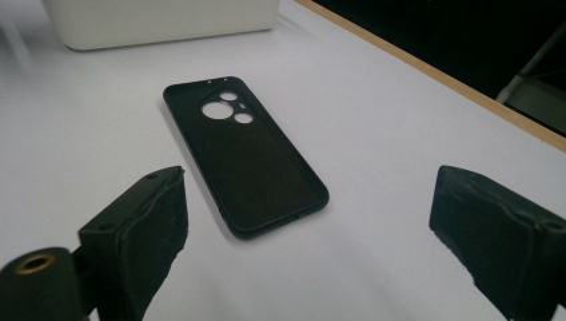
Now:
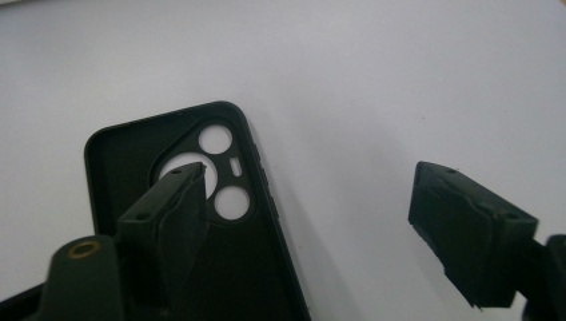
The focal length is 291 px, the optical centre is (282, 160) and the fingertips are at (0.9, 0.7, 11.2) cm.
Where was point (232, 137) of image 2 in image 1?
[238, 95]
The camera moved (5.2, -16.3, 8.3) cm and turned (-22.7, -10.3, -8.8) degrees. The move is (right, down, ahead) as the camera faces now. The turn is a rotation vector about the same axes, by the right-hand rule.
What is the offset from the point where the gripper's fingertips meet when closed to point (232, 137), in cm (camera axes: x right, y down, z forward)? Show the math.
Match in image 1: (238, 95)
Lens distortion: small
Without the rotation = (238, 95) rotated by (22.7, 10.3, 8.8) degrees = (310, -48)
Disparity in y = -48 − 137 = -185 px
Pixels from centre = -48 − 160 = -208 px
Depth = (focal length × move down − pixels from centre × move ahead) / disparity = (291 × (-16.3) − (-208) × 8.3) / (-185) = (-4743.3 − (-1726.4)) / (-185) = -3016.9 / (-185) = 16.3 cm
Right of the camera = (x − centre x) × depth / focal length = (232 − 282) × 16.3 / 291 = -2.8 cm
Down from the camera = (y − centre y) × depth / focal length = (137 − 160) × 16.3 / 291 = -1.3 cm
Offset = (right, down, depth) − fingertips = (-2.8, -1.3, 16.3) − (0.9, 0.7, 11.2) = (-3.7, -2.0, 5.1) cm
If I closed now, would that point be between the fingertips? no
